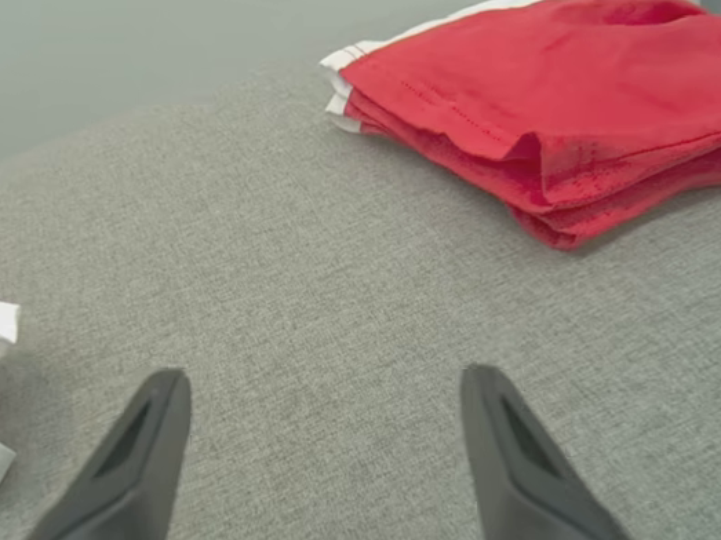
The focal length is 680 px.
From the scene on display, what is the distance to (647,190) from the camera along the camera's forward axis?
0.238 meters

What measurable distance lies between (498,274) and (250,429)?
9.8 cm

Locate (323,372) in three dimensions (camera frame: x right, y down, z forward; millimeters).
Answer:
(-12, 32, 210)

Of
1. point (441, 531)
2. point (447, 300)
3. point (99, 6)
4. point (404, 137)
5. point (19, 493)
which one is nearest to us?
point (441, 531)

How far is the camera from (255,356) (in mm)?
220

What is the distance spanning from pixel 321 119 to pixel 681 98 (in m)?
0.163

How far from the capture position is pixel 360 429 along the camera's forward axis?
0.192 metres

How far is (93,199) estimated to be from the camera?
1.065 ft

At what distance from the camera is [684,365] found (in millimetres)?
197

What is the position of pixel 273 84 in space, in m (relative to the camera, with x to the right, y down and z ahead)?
(-0.051, -0.106, 0.401)

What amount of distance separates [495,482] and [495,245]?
0.542 feet

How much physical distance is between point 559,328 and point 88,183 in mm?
244

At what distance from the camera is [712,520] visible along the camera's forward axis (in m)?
0.163

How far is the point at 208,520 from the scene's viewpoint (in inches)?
6.95

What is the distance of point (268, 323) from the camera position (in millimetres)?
231

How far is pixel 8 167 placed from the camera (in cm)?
39.8

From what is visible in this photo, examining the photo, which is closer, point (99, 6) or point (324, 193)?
point (324, 193)

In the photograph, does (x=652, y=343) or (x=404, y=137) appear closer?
(x=652, y=343)

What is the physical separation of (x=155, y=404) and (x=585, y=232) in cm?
17.1

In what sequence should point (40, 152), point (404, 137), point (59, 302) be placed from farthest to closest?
1. point (40, 152)
2. point (404, 137)
3. point (59, 302)

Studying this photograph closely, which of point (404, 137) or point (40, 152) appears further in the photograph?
point (40, 152)

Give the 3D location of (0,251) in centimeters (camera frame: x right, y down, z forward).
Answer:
(-16.6, -0.9, 30.1)

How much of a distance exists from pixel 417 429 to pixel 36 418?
0.124 metres
